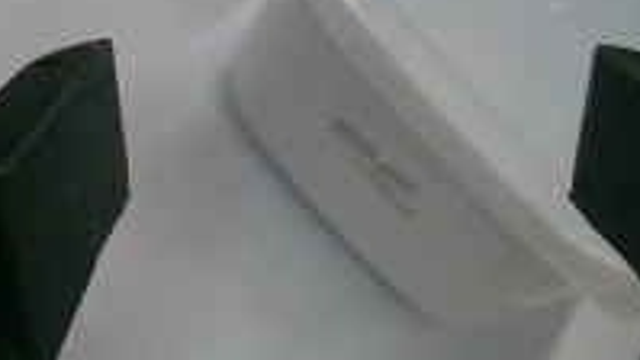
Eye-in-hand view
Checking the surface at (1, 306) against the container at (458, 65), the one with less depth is the surface at (1, 306).
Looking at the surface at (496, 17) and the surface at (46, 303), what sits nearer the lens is the surface at (46, 303).
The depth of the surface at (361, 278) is 195 millimeters.
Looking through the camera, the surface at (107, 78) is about 101 millimeters away.
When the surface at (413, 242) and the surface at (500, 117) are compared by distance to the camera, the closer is the surface at (500, 117).
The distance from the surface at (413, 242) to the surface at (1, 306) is 117 millimeters.
